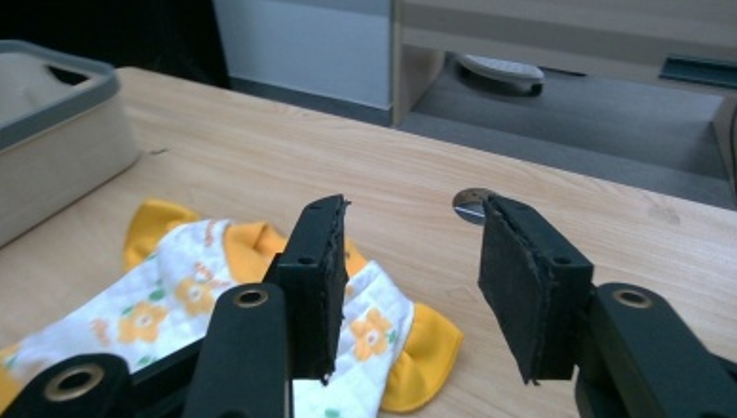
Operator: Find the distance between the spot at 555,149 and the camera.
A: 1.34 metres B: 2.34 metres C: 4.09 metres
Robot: A
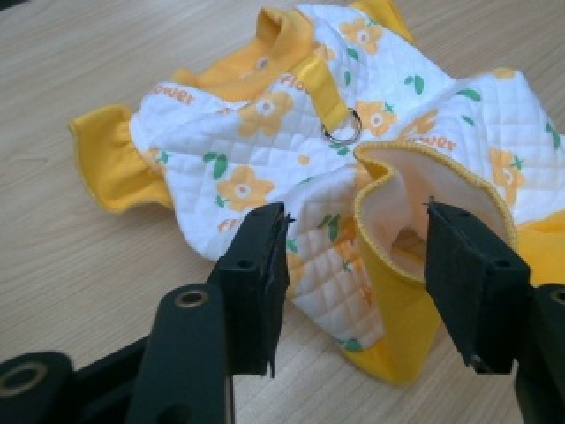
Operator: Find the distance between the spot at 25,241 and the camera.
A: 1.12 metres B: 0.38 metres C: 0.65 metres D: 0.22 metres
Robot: D
